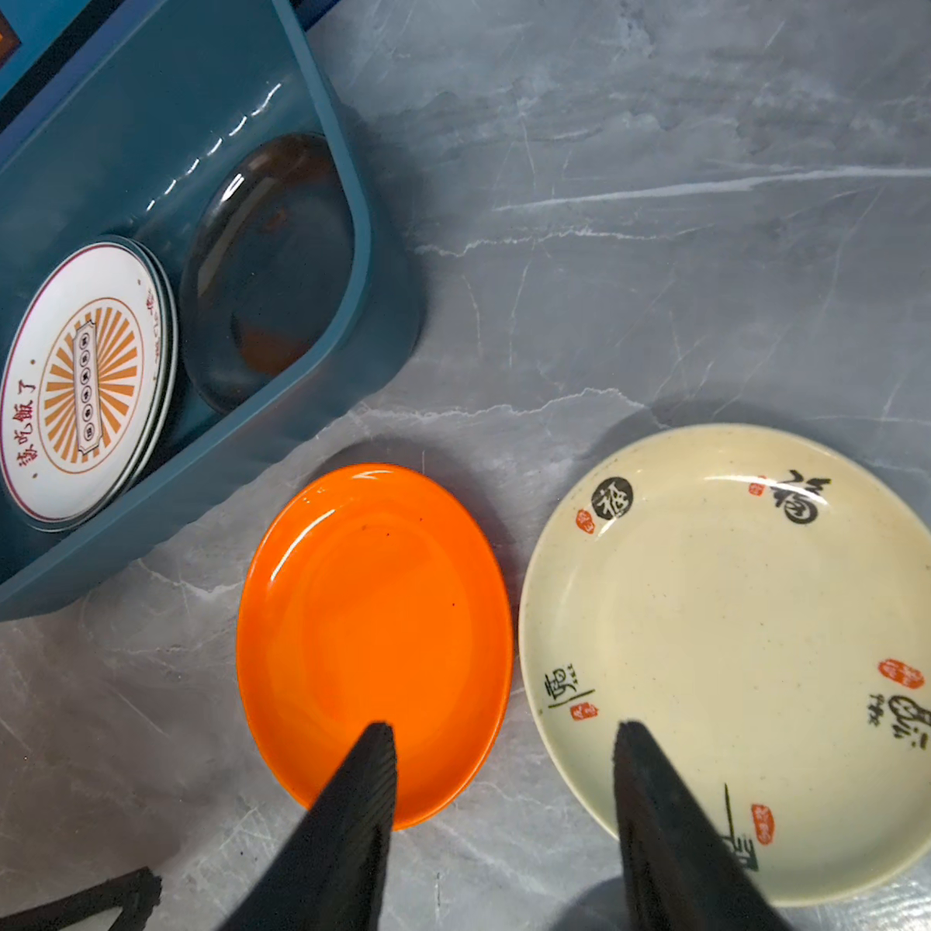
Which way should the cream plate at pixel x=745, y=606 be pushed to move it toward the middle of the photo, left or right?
left
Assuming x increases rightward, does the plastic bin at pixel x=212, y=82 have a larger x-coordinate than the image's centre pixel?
no
